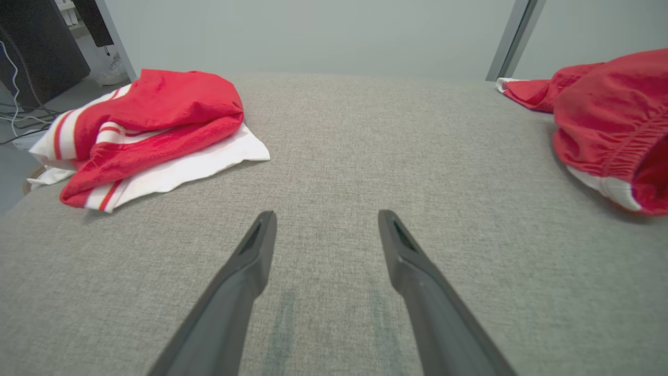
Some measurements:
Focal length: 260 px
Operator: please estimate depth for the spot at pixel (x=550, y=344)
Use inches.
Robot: 4.8
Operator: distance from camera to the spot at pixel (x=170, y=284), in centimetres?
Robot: 14.2
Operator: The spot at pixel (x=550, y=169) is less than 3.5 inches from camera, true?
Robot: no
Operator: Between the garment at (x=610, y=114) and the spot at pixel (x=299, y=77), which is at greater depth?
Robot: spot at pixel (x=299, y=77)
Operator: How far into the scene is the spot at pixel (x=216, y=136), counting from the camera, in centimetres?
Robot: 21.7
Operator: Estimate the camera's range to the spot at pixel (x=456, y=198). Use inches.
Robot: 7.1
